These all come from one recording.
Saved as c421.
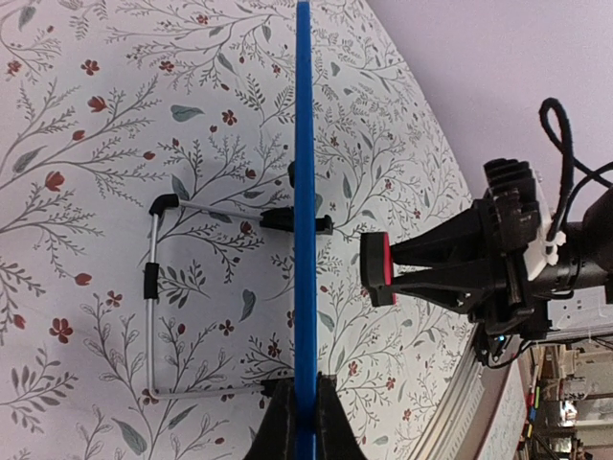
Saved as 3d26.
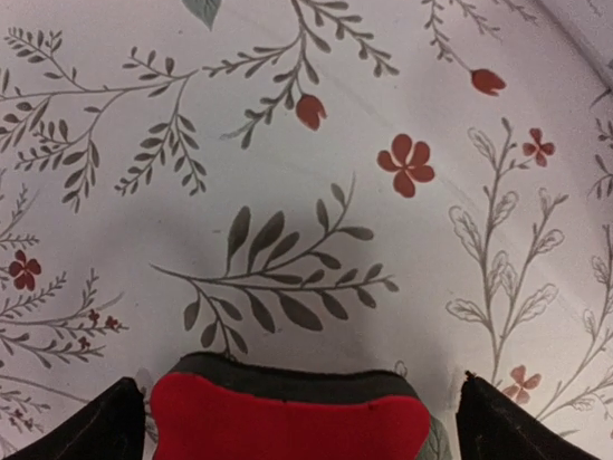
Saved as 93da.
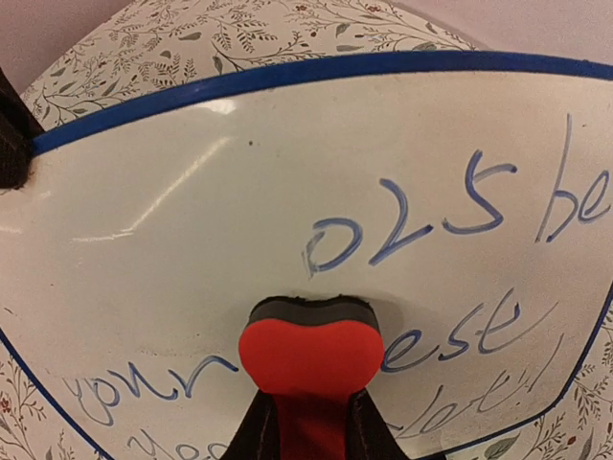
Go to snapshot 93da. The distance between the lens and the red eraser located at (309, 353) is 3.1 inches.
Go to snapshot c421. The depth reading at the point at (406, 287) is 8.8 inches.
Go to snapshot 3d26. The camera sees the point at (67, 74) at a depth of 4.1 inches.
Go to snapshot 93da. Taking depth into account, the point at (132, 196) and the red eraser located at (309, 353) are 2.5 inches apart.
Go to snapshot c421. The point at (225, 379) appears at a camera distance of 9.4 inches.
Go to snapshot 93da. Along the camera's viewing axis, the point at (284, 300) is 3.7 inches out.
